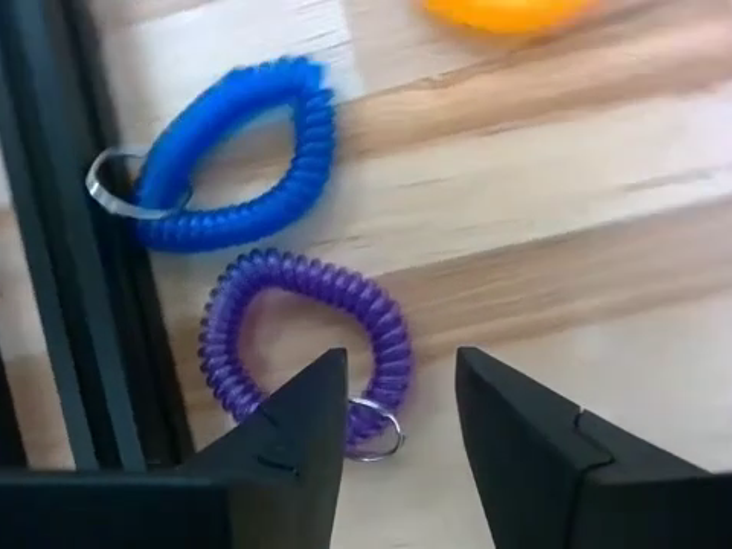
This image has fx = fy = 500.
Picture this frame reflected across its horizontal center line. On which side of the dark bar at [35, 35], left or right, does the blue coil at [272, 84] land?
Right.
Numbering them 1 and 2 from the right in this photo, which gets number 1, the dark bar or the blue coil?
The blue coil.
